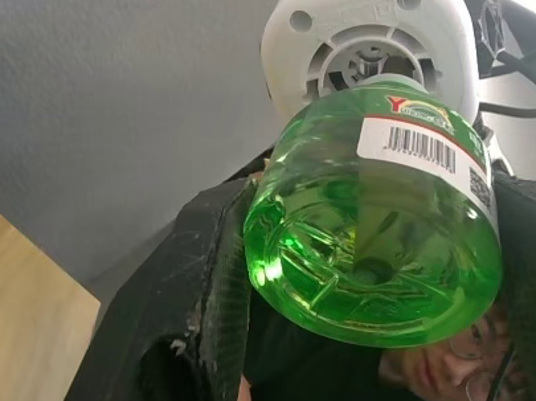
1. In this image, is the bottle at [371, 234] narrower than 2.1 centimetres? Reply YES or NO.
NO
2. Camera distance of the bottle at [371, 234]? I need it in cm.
I'd estimate 8.5 centimetres.
